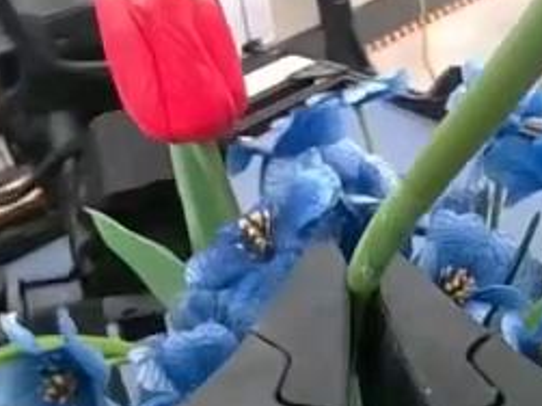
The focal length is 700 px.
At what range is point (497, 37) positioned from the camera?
3212 millimetres

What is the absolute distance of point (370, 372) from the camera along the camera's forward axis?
0.089 metres

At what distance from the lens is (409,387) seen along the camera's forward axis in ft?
0.237

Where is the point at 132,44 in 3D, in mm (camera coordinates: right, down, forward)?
(-32, -37, 161)

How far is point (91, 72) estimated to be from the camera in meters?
0.311

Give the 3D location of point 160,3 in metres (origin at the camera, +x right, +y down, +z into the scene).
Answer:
(-0.025, -0.045, 0.157)

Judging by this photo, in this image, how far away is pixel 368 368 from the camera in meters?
0.090

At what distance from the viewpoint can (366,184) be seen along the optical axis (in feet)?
0.531

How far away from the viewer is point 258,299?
0.478 ft

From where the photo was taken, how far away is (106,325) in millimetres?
275

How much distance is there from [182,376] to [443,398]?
88 millimetres

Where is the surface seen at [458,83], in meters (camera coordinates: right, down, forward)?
(0.213, -0.136, 0.786)

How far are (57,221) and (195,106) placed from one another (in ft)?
2.010

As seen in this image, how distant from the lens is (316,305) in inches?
3.24
